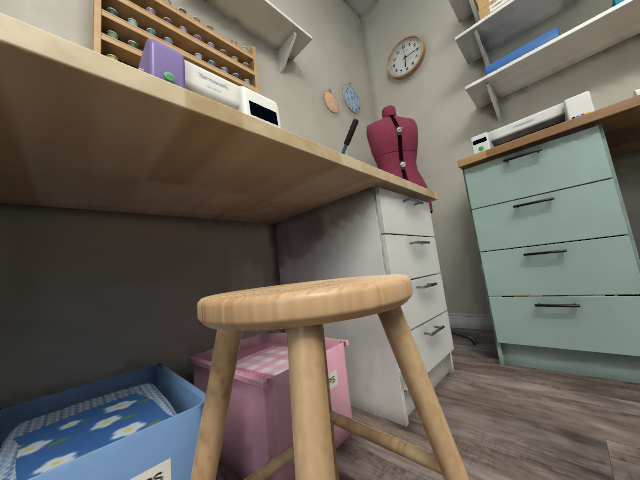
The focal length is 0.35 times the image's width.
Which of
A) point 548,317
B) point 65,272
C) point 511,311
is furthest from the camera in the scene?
point 511,311

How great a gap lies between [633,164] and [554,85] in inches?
22.04

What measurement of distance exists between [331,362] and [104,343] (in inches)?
25.77

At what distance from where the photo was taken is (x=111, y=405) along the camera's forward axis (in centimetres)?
54.9

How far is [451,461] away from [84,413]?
2.317 ft

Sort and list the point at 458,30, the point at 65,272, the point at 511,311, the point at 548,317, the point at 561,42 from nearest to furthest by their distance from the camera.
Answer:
the point at 65,272 → the point at 548,317 → the point at 511,311 → the point at 561,42 → the point at 458,30

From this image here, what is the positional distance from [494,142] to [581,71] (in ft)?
1.976

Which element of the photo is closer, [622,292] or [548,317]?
[622,292]

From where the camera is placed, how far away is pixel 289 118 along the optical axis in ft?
4.620

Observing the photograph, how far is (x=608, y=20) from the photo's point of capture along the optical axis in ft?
3.500

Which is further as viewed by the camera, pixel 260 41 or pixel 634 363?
pixel 260 41

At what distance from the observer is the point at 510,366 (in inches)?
39.98

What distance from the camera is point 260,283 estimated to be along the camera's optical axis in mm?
1099

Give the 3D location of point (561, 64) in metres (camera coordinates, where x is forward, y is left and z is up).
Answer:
(1.294, -1.265, 0.919)

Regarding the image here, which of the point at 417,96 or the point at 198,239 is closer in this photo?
the point at 198,239

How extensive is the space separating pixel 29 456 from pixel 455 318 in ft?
6.179

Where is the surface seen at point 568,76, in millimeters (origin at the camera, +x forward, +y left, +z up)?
(1313, -1320, 869)

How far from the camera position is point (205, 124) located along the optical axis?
406 mm

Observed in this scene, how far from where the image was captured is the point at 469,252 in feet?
5.333

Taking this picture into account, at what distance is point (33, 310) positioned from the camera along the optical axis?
63.0 centimetres

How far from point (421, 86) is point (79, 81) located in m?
2.126

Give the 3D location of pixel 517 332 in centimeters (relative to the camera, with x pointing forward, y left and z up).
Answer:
(98.6, -78.7, -36.9)

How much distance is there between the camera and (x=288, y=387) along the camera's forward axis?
570 mm
